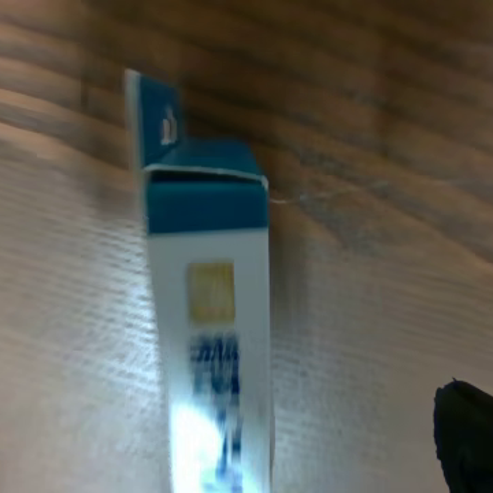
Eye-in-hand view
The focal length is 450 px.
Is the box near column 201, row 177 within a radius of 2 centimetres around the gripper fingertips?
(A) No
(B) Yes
A
